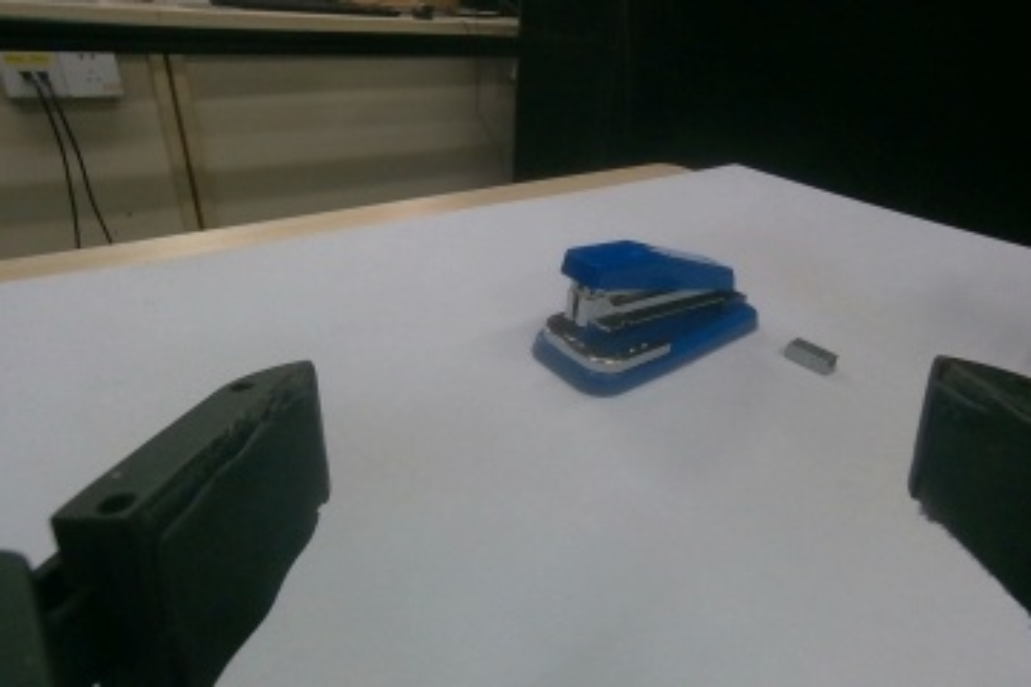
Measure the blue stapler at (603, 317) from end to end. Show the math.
Actual size ≈ 10.9 cm
Edge pixels: (533, 351), (716, 263)
Size in the image = √((716 − 533)² + (351 − 263)²) = 203 px
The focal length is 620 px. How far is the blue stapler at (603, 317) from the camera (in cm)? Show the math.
Distance from the camera = focal length × actual size ÷ size in the image = 620 × 10.9 ÷ 203 = 33.3 cm
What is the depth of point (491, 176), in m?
1.928
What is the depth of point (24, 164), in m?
1.108
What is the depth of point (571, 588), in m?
0.194
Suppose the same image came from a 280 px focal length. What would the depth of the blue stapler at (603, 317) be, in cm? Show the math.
Distance from the camera = focal length × actual size ÷ size in the image = 280 × 10.9 ÷ 203 = 15.0 cm
